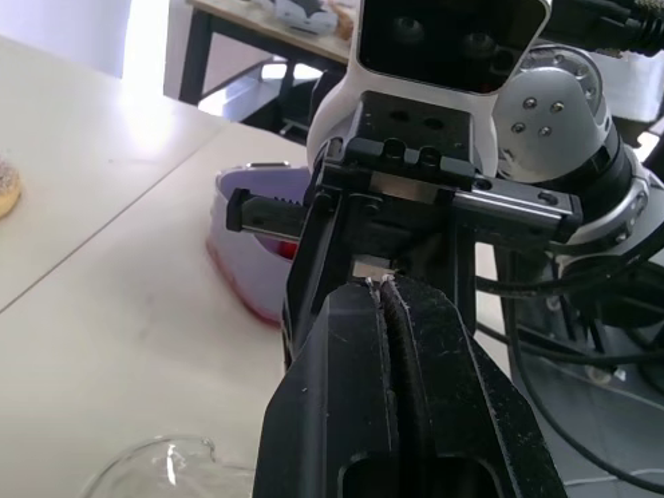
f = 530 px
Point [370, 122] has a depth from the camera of 14.3 centimeters.
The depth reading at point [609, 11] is 12.2 centimeters.
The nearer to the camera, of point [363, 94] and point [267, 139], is point [363, 94].
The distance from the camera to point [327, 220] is 14.8 centimeters.
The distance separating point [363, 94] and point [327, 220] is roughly 3.8 centimeters.
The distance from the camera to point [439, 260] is 14.7 centimeters.
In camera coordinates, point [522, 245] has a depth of 14.9 centimeters.
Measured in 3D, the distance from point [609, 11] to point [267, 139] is 63.8 centimeters.
